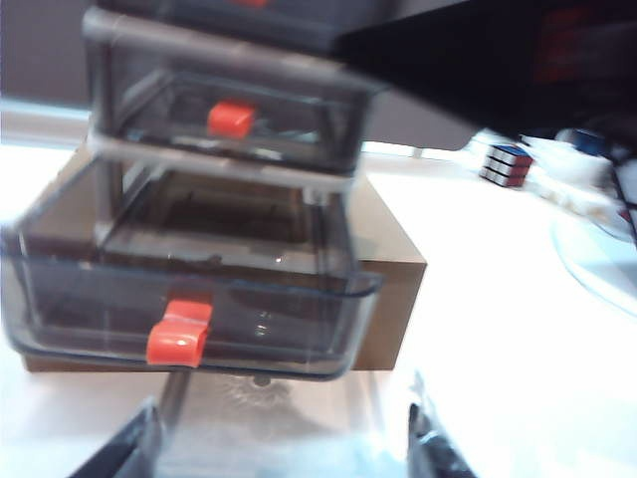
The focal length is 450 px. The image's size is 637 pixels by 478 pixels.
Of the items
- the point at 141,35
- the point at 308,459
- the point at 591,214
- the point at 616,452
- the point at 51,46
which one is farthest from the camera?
the point at 591,214

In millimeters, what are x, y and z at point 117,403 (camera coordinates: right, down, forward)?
(-124, 97, 269)

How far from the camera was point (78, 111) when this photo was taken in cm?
65.5

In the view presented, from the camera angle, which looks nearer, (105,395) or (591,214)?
(105,395)

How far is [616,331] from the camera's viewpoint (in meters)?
0.463

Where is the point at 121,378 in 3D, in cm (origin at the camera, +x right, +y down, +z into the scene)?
(-12.9, 8.7, 28.6)

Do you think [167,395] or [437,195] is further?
[437,195]

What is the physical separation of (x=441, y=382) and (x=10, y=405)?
27.9cm

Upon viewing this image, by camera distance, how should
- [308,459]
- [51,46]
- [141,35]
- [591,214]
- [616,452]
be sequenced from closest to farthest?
[141,35], [308,459], [616,452], [51,46], [591,214]

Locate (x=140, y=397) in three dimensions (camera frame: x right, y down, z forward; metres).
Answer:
(-0.113, 0.096, 0.277)

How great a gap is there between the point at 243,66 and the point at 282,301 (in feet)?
0.338

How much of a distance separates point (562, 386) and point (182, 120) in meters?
0.346

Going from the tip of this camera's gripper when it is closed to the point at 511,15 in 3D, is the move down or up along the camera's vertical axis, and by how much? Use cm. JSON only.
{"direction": "up", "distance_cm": 11.0}

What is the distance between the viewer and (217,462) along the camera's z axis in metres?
0.249

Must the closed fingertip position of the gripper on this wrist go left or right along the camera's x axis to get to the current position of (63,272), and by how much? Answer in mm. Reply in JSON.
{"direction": "left", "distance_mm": 93}

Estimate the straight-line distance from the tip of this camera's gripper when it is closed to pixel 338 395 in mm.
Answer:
226

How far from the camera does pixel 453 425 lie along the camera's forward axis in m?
0.306

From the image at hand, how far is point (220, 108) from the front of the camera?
0.684 feet

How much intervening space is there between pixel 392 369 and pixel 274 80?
0.216 metres

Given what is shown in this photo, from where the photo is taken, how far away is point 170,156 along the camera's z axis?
0.697 feet

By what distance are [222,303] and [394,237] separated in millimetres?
161

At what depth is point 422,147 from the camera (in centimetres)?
82.0

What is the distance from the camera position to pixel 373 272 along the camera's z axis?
281mm

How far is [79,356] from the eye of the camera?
18.7 cm

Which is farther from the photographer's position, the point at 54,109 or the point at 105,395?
the point at 54,109

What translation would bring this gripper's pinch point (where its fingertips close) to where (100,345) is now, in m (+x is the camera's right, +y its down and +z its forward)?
(-0.084, 0.005, 0.092)

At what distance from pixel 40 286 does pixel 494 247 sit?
0.536 metres
